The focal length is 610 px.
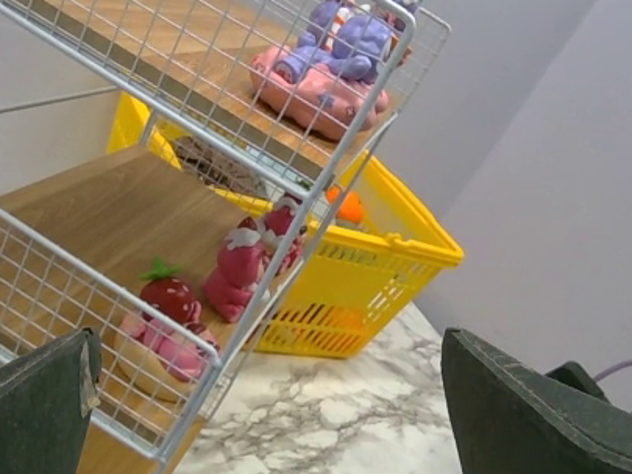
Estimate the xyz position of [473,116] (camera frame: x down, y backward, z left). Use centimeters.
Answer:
(-22.4, -116.1, -29.3)

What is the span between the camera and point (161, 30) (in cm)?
30.2

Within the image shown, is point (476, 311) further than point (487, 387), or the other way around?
point (476, 311)

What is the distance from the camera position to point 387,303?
34.17 inches

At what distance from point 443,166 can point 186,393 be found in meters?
0.953

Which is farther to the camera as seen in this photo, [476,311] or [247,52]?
[476,311]

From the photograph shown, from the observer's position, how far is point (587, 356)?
1.018 meters

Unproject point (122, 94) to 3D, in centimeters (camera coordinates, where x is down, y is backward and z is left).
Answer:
(-17.8, -76.4, 24.3)

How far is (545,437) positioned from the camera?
0.089 meters

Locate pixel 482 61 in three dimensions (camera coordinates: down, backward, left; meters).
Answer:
(-0.306, -1.092, -0.291)

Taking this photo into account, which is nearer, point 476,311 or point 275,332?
point 275,332

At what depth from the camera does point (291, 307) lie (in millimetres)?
792

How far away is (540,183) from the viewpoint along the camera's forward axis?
1142 millimetres

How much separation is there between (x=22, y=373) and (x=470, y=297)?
3.823 ft

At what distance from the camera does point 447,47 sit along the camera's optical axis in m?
1.039

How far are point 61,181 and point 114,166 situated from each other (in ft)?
0.223

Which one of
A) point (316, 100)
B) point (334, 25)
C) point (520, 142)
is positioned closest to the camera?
point (316, 100)

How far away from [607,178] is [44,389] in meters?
1.090

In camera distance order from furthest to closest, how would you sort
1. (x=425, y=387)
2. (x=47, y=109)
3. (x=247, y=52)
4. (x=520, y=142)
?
(x=520, y=142) > (x=425, y=387) > (x=47, y=109) > (x=247, y=52)

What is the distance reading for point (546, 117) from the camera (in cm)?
115.8

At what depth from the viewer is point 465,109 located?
1.142m

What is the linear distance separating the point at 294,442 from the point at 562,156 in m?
0.725

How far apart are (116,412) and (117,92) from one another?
1.917 feet
